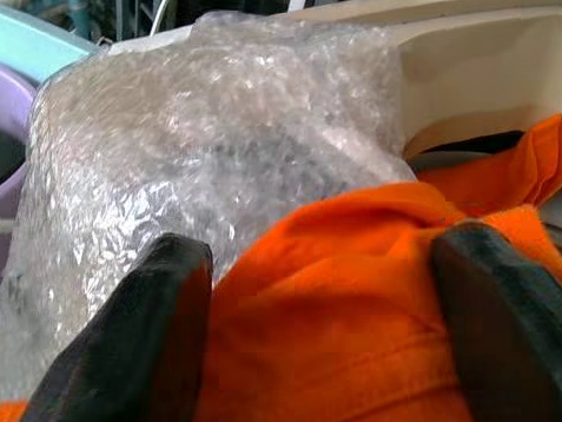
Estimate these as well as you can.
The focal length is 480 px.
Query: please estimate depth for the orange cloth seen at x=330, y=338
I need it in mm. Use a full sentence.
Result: Relative to the camera, the orange cloth seen at x=330, y=338 sits at a depth of 91 millimeters.
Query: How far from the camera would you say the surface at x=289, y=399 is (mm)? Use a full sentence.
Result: Looking through the camera, the surface at x=289, y=399 is about 85 millimeters away.
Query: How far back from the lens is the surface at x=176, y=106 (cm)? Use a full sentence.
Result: Seen from the camera, the surface at x=176, y=106 lies at a depth of 17.2 centimeters.
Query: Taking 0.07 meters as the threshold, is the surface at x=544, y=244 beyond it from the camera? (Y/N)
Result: Y
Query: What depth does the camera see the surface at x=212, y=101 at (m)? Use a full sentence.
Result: The distance between the lens and the surface at x=212, y=101 is 0.172 meters.
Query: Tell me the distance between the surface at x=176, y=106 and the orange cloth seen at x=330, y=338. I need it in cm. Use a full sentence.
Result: Going straight from the surface at x=176, y=106 to the orange cloth seen at x=330, y=338 covers 11.2 centimeters.
